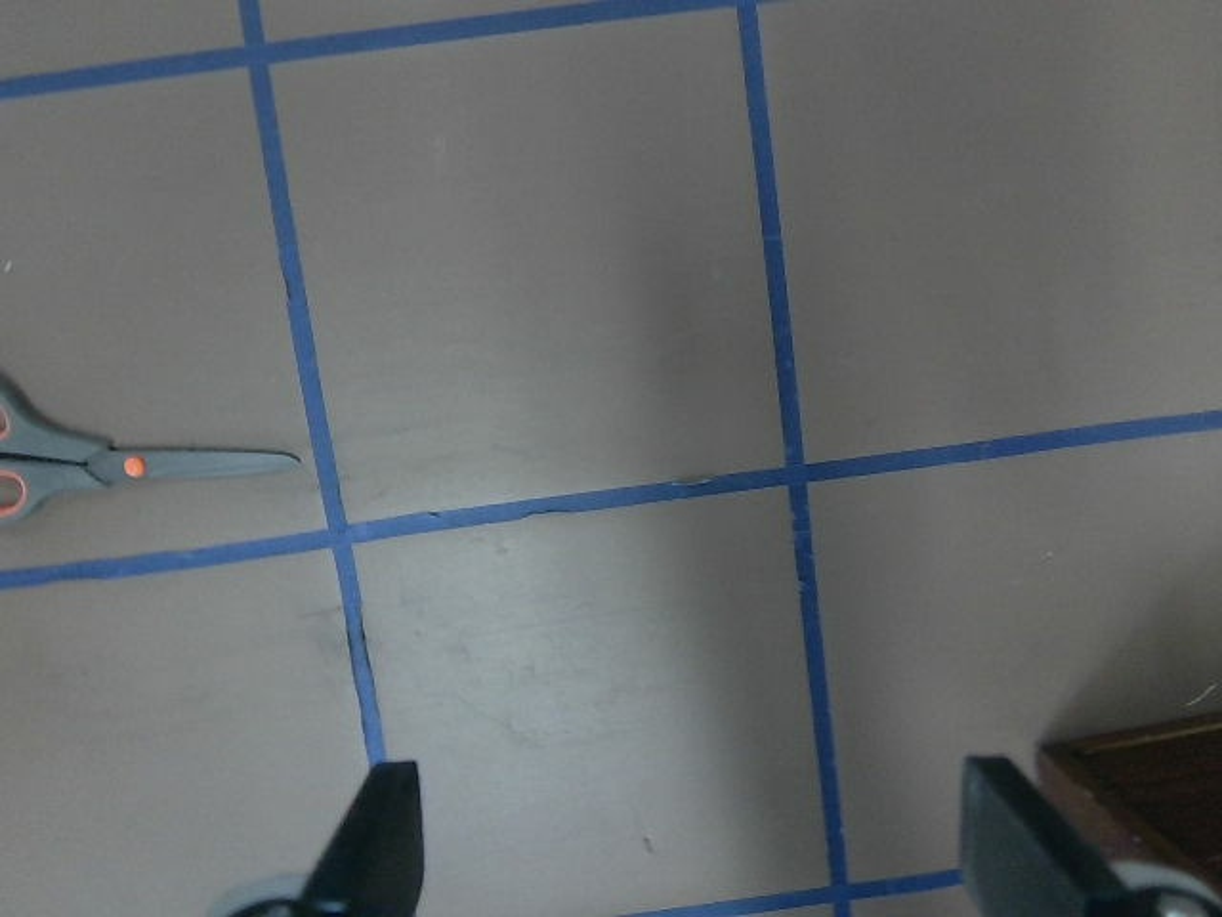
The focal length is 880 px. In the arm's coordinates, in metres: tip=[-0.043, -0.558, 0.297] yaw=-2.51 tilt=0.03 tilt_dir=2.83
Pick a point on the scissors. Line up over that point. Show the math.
Scissors: at (48, 459)
Where the gripper would land: (631, 497)
Error right in the picture ≈ -0.299 m
Error up in the picture ≈ 0.024 m
Picture right, in the arm's axes = (cos(yaw), sin(yaw)) = (cos(-2.51), sin(-2.51)) = (-0.807, -0.590)
Picture up, in the arm's axes = (-sin(yaw), cos(yaw)) = (0.590, -0.807)
Move = error right · picture right + error up · picture up = -0.299 · (-0.807, -0.590) + 0.024 · (0.590, -0.807) = (0.255, 0.157) m
Target = tip + move = (-0.043, -0.558) + (0.255, 0.157) = (0.212, -0.401) m
Length of the move = √(0.255² + 0.157²) = 0.299 m
Lined up already (within 0.02 m)? 0.299 ≥ 0.02, so no
